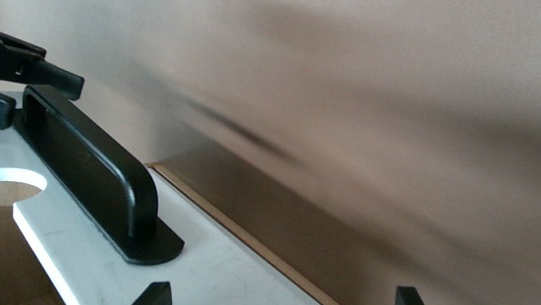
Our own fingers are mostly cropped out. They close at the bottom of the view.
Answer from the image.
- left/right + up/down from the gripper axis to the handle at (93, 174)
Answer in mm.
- Go 124 mm to the left and 39 mm up.
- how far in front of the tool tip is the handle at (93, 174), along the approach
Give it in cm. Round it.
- 8 cm from the fingertips.
